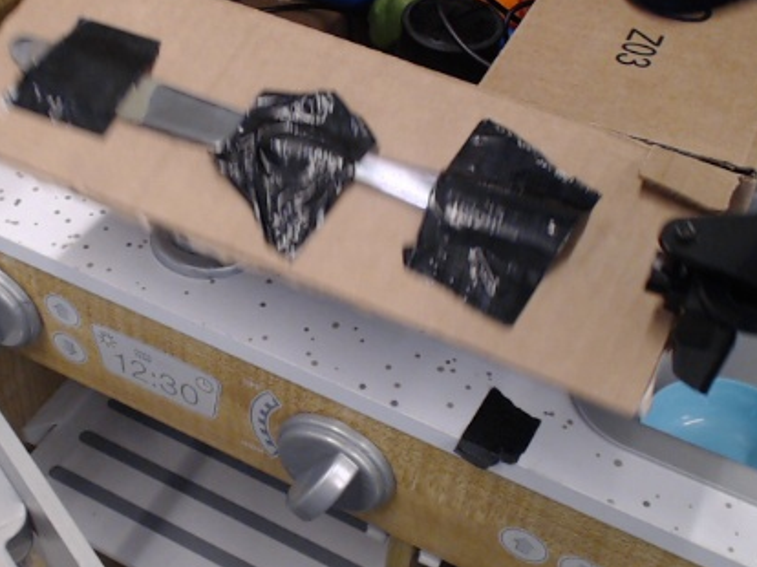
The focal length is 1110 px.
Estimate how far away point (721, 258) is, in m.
0.313
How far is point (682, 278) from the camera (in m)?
0.331
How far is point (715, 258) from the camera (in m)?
0.313
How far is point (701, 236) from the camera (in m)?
0.317
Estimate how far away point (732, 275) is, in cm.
31.1
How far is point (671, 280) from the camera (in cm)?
33.1
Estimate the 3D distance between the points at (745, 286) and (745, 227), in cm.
2.0
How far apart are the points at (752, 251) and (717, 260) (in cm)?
1.0
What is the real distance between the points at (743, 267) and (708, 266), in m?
0.009
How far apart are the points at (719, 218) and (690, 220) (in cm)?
0.8
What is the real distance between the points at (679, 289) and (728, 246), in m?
0.023
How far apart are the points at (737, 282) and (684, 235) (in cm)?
2.7
